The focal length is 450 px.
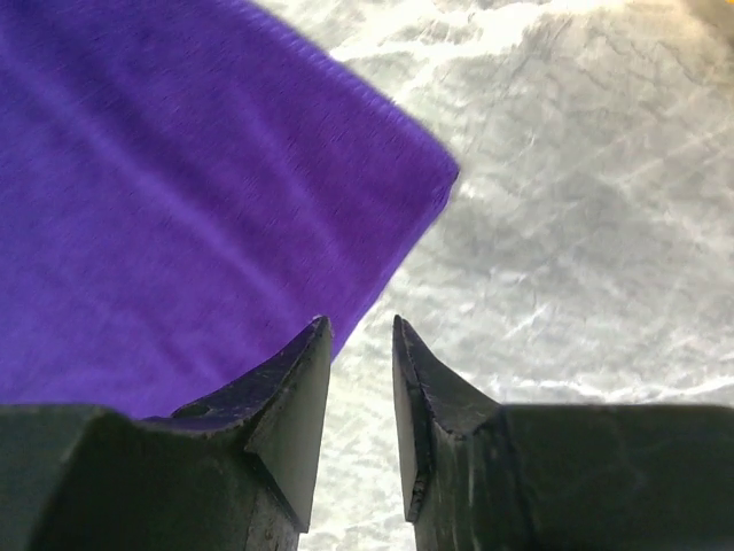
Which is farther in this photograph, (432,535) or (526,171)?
(526,171)

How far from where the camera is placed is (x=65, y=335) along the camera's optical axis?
230 millimetres

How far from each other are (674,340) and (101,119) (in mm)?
279

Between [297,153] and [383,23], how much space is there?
0.056 m

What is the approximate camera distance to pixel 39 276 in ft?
0.688

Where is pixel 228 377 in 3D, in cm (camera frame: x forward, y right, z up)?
(24.4, -8.0, -5.6)

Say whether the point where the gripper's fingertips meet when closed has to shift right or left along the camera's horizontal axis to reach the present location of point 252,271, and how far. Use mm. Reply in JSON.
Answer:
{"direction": "left", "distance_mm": 51}

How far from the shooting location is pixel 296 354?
0.110 m

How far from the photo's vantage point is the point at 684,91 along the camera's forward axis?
16.3 centimetres

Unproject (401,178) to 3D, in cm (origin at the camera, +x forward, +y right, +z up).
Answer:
(18.2, 1.0, 3.8)

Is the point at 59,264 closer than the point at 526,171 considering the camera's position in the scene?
No

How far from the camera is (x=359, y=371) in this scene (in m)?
0.242

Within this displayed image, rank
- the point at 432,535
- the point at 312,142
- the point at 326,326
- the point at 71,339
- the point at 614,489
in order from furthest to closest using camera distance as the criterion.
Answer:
the point at 71,339 → the point at 312,142 → the point at 326,326 → the point at 432,535 → the point at 614,489

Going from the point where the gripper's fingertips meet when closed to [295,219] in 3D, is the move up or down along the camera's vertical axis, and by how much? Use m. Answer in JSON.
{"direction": "up", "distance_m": 0.041}

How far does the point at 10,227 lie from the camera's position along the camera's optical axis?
0.195 m

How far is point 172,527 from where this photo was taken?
0.046m

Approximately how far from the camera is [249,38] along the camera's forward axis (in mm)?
154

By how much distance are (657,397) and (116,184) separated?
0.294m

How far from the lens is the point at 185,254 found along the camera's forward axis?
7.95 inches

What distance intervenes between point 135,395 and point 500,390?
206 millimetres

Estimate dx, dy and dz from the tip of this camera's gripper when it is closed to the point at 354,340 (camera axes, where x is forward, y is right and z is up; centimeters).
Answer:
(8.1, -0.5, -1.6)

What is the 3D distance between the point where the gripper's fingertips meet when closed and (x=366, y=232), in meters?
0.059

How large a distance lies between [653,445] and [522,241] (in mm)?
173

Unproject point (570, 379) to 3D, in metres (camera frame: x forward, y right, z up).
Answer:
(0.244, 0.106, -0.058)

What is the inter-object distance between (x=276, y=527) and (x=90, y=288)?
185 millimetres

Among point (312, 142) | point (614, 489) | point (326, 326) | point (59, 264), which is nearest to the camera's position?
point (614, 489)

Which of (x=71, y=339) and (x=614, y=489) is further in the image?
(x=71, y=339)
